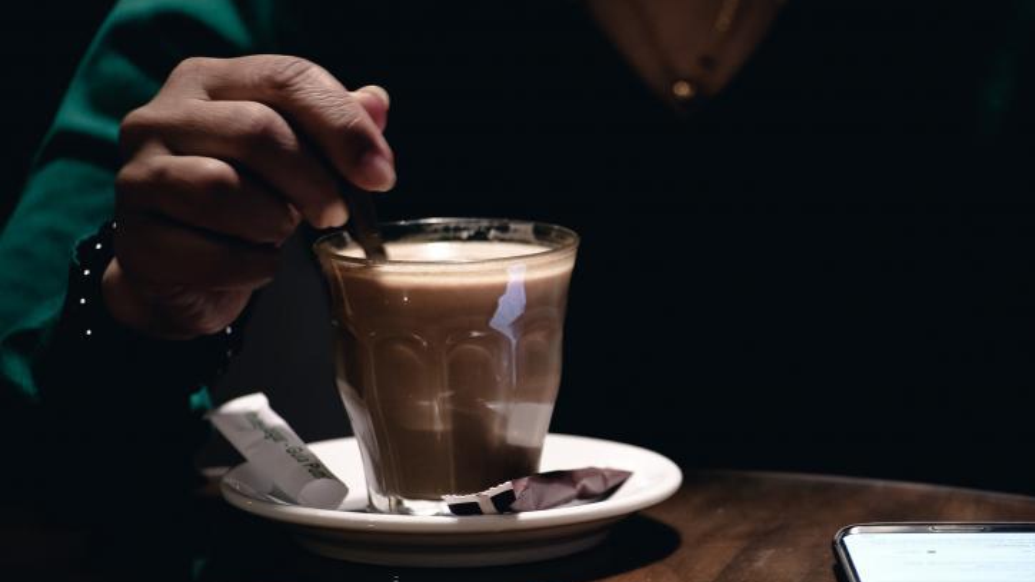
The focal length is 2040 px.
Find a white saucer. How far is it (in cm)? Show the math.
Location: (462, 532)
Endpoints: (230, 502), (676, 489)
Size in the image = sqrt((676 - 230)^2 + (502 - 489)^2) = 446 px
Actual size: about 13.6 cm
Depth = focal length * actual size / size in the image = 2040 * 13.6 / 446 = 62.2 cm
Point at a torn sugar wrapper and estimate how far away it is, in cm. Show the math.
Location: (541, 492)
Endpoints: (448, 506), (629, 476)
Size in the image = sqrt((629 - 448)^2 + (506 - 476)^2) = 183 px
Actual size: about 5.7 cm
Depth = focal length * actual size / size in the image = 2040 * 5.7 / 183 = 63.5 cm
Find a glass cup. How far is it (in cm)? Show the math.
Location: (448, 351)
Endpoints: (419, 511), (473, 219)
Size in the image = sqrt((473 - 419)^2 + (511 - 219)^2) = 297 px
Actual size: about 9.6 cm
Depth = focal length * actual size / size in the image = 2040 * 9.6 / 297 = 65.9 cm
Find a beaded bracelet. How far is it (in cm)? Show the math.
Location: (126, 339)
Endpoints: (67, 285), (219, 373)
Size in the image = sqrt((219 - 67)^2 + (373 - 285)^2) = 176 px
Actual size: about 6.2 cm
Depth = focal length * actual size / size in the image = 2040 * 6.2 / 176 = 71.9 cm
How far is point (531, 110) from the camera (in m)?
0.92
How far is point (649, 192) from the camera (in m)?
0.91
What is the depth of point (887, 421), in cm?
94.0
